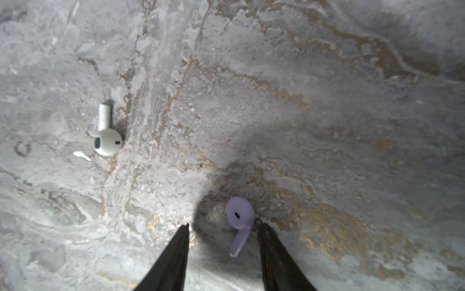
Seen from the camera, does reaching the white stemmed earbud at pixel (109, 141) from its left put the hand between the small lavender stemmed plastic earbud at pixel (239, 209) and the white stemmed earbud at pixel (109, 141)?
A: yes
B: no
B: no
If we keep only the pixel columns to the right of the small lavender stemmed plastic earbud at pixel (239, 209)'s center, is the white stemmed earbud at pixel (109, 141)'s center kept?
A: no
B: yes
A: no
